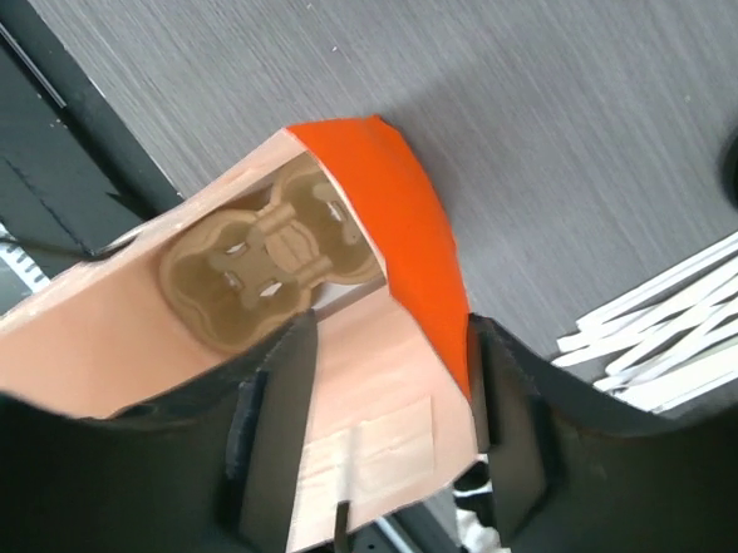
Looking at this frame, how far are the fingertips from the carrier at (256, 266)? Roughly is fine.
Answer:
~25cm
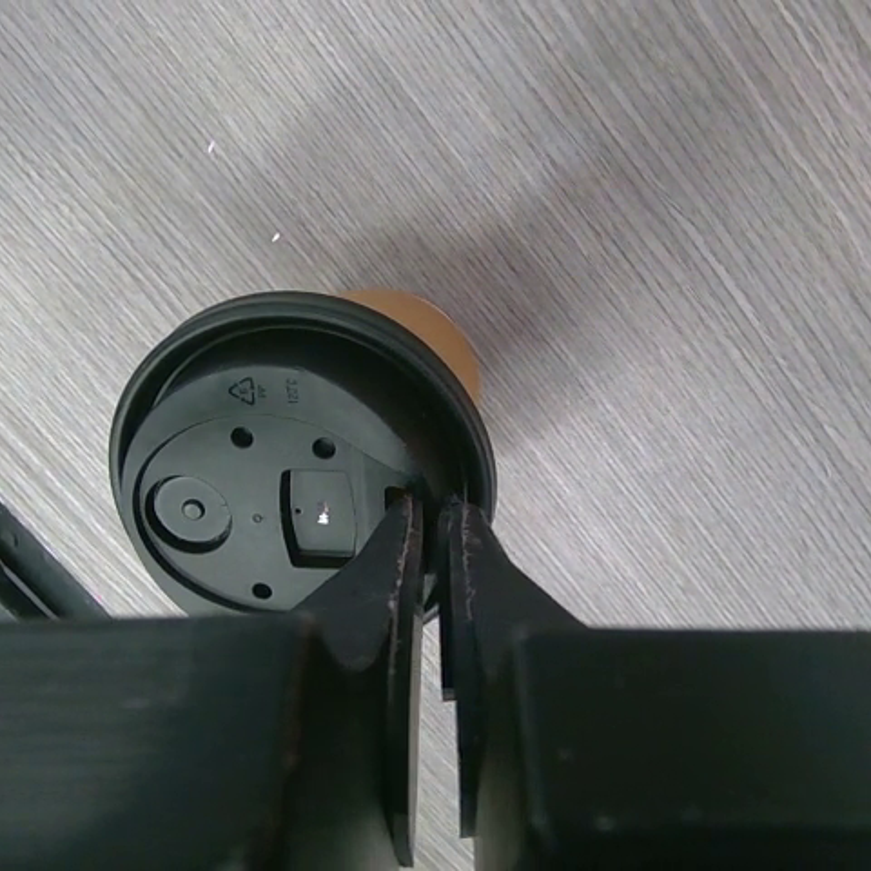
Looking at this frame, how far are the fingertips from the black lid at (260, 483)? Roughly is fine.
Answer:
~4cm
